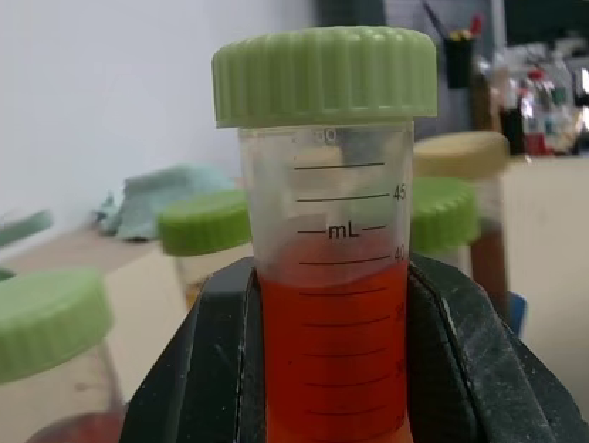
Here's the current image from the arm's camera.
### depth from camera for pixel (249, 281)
Estimated at 8.9 cm.

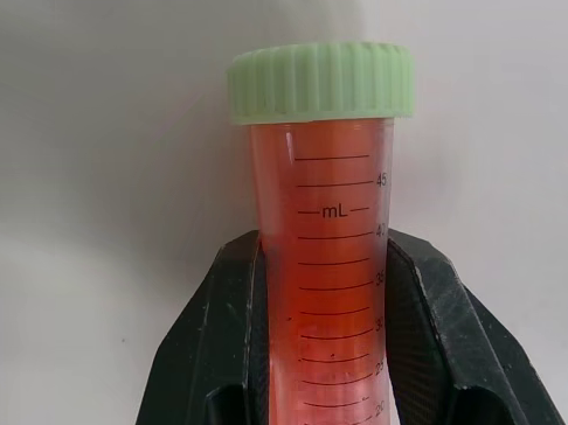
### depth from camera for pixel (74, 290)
Estimated at 10.2 cm.

